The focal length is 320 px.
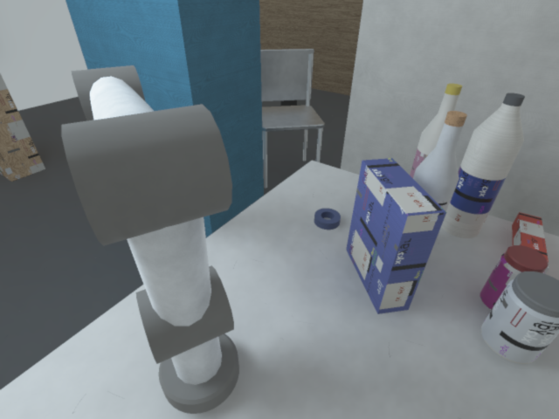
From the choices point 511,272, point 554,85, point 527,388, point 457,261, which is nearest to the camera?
point 527,388

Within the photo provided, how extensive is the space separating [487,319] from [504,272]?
3.26 inches

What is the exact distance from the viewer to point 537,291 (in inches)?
17.45

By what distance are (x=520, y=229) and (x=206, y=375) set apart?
708mm

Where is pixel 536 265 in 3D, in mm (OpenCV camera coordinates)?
(403, 88, 499)

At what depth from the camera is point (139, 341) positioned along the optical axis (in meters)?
0.516

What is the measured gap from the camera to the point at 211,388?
42.5 centimetres

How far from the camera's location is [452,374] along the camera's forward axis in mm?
478

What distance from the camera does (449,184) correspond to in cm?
56.9

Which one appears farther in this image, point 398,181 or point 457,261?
point 457,261

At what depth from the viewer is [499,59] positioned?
871 millimetres

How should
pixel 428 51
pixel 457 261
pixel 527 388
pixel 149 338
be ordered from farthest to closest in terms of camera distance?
pixel 428 51 > pixel 457 261 > pixel 527 388 > pixel 149 338

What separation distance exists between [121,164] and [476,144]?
66.7 centimetres

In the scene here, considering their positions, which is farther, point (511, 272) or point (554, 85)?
point (554, 85)

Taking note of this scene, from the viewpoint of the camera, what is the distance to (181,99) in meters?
1.195

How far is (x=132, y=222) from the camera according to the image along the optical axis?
207 millimetres

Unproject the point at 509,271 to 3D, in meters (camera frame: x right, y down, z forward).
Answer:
(0.375, 0.102, 0.518)

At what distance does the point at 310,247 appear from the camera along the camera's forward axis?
704mm

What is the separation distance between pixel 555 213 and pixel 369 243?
78.6 centimetres

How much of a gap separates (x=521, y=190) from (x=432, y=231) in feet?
2.475

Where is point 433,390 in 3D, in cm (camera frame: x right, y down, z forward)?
(22.3, 26.2, 45.9)

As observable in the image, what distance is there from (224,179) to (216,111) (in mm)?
1141
